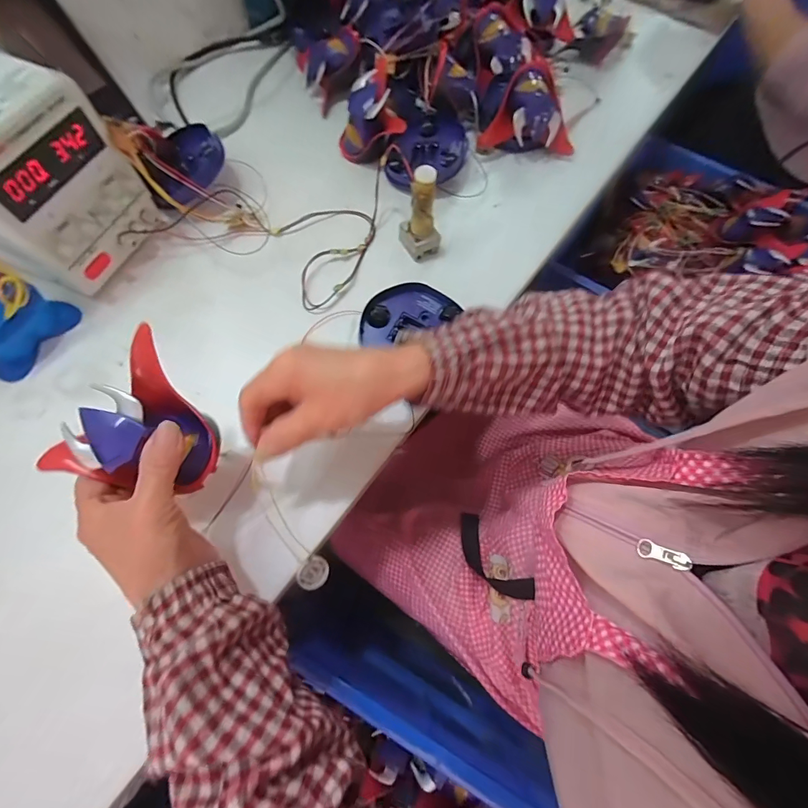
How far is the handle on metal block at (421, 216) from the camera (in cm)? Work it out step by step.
Edges: (416, 167), (421, 260)
True span ≈ 10.0 cm
Span in the image = √((421 − 416)² + (260 − 167)²) = 93 px
Focal length ≈ 380 px
Distance = focal length × true span ÷ span in the image = 380 × 10.0 ÷ 93 = 40.9 cm
